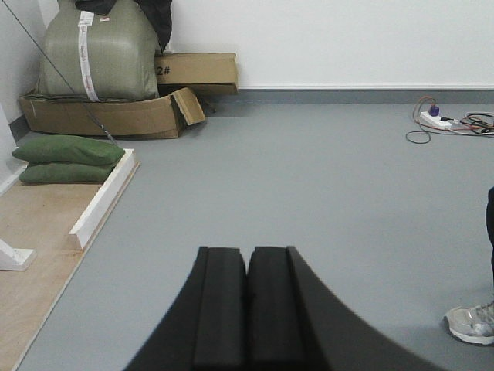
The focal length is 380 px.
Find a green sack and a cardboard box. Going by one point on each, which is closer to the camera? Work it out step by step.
Green sack: at (49, 148), depth ≈ 177.4 cm
Cardboard box: at (210, 73), depth ≈ 230.9 cm
Compare the depths: 177.4 < 230.9
Closer to the camera: green sack
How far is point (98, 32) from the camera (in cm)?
205.5
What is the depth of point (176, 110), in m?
2.22
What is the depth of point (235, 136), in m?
2.26
